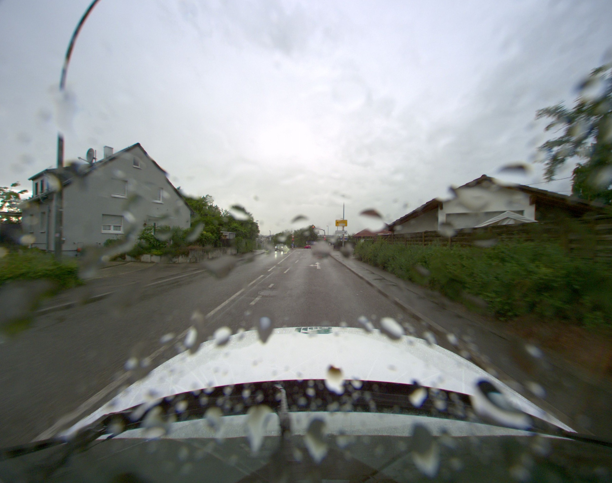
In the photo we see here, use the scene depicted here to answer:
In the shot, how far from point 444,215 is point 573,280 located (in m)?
10.6

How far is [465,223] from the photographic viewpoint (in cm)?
1263

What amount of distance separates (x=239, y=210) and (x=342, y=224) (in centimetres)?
2673

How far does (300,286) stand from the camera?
25.6 ft

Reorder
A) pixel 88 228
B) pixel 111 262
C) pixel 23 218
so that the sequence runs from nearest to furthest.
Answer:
pixel 111 262 < pixel 88 228 < pixel 23 218

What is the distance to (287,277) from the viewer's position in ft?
31.5

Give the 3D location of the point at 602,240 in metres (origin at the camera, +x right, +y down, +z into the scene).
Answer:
(4.73, 0.00, 3.70)

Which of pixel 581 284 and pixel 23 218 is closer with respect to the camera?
pixel 581 284

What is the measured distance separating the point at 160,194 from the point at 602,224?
77.7 feet

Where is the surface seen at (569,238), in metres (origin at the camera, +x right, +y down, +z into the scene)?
(4.97, -0.04, 4.39)

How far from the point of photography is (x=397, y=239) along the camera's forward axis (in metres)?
13.1

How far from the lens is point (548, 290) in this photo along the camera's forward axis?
3521 millimetres

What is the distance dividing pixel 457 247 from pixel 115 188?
21.5 meters

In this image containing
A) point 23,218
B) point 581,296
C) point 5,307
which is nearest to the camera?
point 581,296

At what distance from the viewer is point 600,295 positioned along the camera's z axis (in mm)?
3192

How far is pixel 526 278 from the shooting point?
3.65 m

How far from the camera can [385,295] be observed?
20.4 feet

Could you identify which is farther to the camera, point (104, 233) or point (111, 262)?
point (104, 233)

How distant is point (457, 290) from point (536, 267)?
211 centimetres

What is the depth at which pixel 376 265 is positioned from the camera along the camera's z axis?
13050 millimetres

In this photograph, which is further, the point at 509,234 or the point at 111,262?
the point at 111,262

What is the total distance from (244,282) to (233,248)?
16874 mm

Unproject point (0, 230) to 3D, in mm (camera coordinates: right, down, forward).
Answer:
(-22016, -664, 16268)
